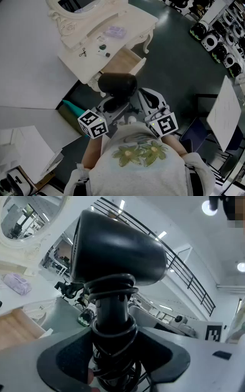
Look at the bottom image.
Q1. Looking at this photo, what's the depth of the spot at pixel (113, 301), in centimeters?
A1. 9.6 cm

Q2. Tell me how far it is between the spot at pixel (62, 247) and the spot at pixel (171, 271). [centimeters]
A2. 621.6 cm

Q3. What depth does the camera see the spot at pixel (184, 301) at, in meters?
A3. 3.570 m

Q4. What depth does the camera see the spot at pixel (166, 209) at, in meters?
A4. 2.909 m

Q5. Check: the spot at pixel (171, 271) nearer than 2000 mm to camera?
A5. no

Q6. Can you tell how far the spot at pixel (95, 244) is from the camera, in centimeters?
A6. 7.5 cm

